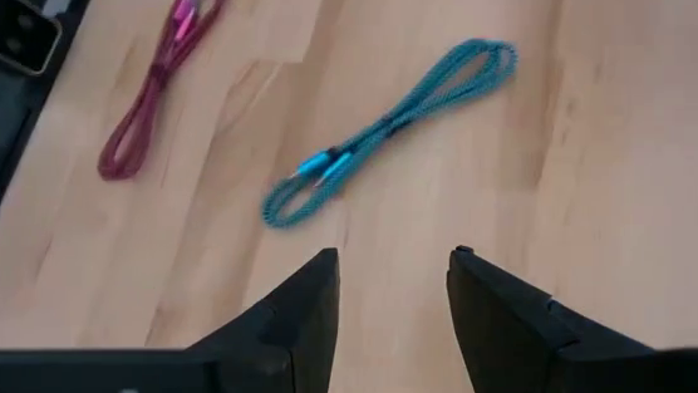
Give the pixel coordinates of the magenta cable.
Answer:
(163, 79)

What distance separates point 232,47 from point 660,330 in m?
0.270

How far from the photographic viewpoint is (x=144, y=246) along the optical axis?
0.787ft

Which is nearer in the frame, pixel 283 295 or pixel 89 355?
pixel 89 355

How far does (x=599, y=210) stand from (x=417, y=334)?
0.326 ft

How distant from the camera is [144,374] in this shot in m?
0.035

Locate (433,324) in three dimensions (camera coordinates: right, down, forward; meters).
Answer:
(0.039, 0.059, 0.186)

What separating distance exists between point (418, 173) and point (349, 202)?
3.8cm

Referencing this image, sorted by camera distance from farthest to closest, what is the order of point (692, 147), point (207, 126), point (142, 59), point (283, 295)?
point (142, 59) > point (207, 126) > point (692, 147) > point (283, 295)

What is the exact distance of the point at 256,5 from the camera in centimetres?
26.4

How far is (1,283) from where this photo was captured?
0.263 meters

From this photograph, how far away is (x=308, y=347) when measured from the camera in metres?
0.066

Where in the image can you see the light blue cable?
(388, 134)

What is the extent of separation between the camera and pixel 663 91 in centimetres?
18.4

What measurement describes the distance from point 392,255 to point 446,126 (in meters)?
0.072

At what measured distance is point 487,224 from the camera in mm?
191

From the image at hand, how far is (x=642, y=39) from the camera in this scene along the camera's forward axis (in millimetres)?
192

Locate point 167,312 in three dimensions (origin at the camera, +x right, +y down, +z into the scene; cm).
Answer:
(-9.9, 6.3, 22.5)
